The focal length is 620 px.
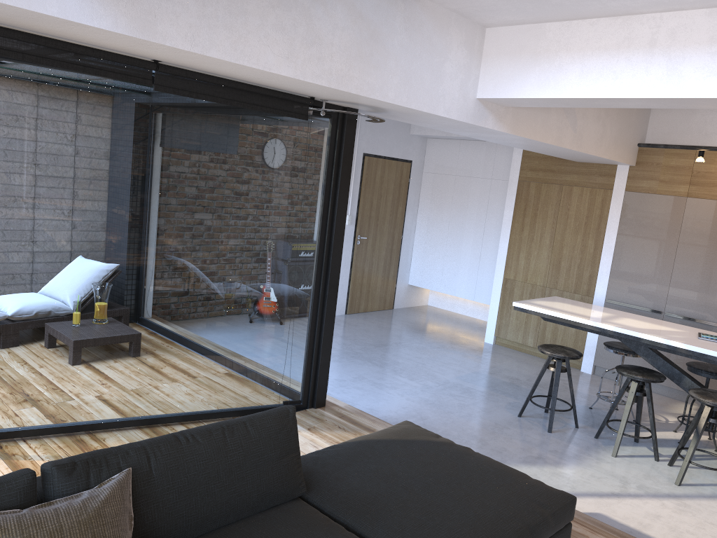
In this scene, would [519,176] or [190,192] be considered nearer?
[190,192]

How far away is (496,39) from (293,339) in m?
2.37

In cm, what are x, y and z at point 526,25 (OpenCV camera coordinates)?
(105, -157, 386)

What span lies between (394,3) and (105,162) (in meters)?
1.81

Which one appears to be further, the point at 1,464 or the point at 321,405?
the point at 321,405

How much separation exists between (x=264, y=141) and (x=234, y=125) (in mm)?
211

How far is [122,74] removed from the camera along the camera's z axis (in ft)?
9.42

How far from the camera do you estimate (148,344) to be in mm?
3710

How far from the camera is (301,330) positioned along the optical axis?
4202 mm

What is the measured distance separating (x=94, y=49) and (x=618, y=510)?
3824 millimetres

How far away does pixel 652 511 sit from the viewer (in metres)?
3.83

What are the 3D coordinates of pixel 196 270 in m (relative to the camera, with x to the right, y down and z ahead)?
(-0.98, -0.05, 3.76)

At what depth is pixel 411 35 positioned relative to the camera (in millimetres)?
3552

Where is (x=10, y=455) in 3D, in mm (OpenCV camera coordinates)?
(-1838, 934, 3276)

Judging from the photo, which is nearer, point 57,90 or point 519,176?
point 57,90

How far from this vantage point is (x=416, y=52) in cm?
361

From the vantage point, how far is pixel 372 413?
4.90 metres

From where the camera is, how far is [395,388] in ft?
18.2

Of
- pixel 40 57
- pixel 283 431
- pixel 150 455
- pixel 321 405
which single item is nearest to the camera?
pixel 150 455

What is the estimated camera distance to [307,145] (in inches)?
156

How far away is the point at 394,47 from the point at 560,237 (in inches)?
162

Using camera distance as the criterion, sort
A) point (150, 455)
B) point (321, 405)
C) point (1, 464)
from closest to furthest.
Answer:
point (150, 455), point (1, 464), point (321, 405)

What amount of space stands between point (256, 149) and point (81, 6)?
161 cm
